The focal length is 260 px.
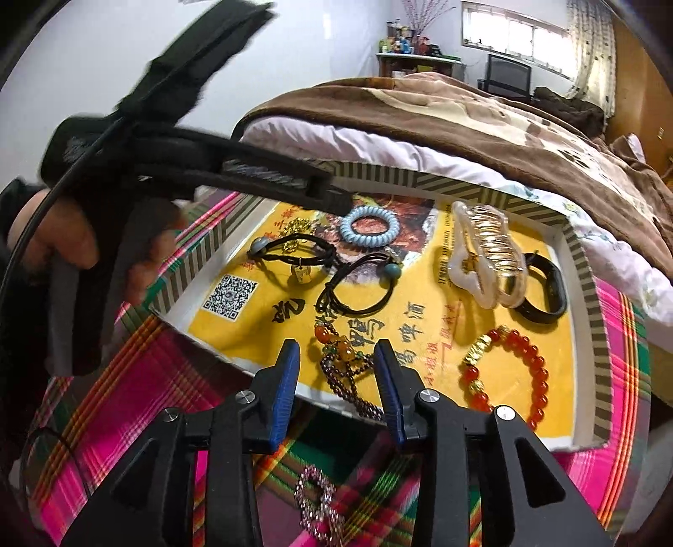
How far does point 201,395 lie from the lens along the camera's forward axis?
0.486 ft

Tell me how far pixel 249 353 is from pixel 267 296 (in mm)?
48

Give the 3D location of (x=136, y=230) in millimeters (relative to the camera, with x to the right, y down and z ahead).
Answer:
(-93, -24, 94)

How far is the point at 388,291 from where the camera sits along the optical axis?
18.3 cm

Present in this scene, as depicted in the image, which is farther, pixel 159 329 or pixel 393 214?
pixel 393 214

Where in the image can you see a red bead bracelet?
(504, 373)

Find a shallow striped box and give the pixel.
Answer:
[582, 269]

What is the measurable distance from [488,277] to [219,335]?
0.188 meters

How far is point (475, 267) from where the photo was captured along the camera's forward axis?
17.4cm

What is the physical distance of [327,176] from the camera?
0.348 feet

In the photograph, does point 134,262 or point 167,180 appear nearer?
point 167,180

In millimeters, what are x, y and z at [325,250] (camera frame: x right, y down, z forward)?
(-8, -27, 218)

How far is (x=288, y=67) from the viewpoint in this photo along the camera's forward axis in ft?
3.883

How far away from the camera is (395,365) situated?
3.85 inches

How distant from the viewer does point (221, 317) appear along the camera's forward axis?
18.6cm

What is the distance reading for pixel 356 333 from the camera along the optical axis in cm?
16.7

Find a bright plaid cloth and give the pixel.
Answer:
[139,391]

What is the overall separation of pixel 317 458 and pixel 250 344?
0.088 m

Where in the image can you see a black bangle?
[542,290]

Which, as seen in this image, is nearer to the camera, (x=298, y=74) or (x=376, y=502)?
(x=376, y=502)

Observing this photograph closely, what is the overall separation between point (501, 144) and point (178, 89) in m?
0.708
